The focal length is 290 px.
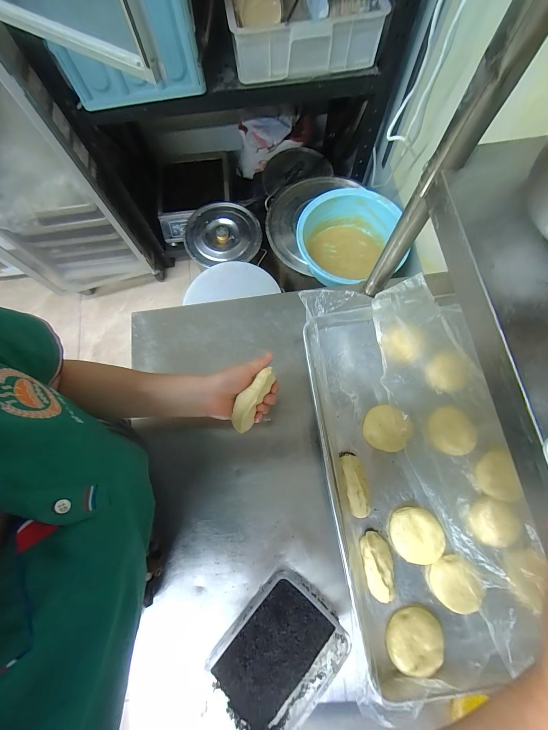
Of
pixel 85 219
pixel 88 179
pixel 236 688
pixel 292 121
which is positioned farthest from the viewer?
pixel 292 121

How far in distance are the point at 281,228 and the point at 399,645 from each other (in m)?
1.226

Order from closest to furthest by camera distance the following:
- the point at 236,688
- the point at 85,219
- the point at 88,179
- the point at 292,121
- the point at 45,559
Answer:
the point at 45,559, the point at 236,688, the point at 88,179, the point at 85,219, the point at 292,121

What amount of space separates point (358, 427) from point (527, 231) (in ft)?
1.211

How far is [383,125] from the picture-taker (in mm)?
1012

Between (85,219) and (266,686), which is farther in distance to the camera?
(85,219)

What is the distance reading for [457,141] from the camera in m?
0.297

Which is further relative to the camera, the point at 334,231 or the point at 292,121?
the point at 292,121

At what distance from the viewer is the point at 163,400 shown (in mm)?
383

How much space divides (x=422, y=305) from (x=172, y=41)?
0.985 m

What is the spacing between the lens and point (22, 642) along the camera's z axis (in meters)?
0.153

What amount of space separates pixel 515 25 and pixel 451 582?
0.658 meters

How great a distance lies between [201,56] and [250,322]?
83.5cm

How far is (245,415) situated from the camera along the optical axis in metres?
0.396

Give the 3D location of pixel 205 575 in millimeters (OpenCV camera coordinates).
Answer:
(-114, 353, 479)

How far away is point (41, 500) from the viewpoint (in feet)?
0.678

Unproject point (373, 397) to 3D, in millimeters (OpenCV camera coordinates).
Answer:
(193, 64, 557)

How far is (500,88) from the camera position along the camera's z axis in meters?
0.251

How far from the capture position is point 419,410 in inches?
21.50

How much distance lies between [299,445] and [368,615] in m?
0.296

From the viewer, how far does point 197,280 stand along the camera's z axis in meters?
1.200

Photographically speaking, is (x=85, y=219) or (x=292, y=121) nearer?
(x=85, y=219)

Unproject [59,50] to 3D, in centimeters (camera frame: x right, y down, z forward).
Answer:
(-53.9, -78.9, 71.6)
